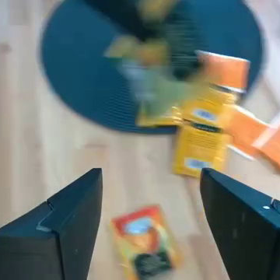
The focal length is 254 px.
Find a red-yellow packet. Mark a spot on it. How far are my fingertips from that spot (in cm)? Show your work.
Where the fingertips would meet: at (157, 181), depth ≈ 10.9 cm
Red-yellow packet: at (146, 239), depth ≈ 29.9 cm
Forward = object depth − fingertip depth = 29.9 − 10.9 = 19.0 cm
Right of the fingertips ≈ 0.6 cm
Down from the fingertips ≈ 10.1 cm
Total distance = √(forward² + right² + down²) = √(19.0² + 0.6² + 10.1²) = 21.5 cm
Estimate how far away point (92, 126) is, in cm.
36.7
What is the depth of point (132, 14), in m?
0.15
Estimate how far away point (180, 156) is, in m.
0.33
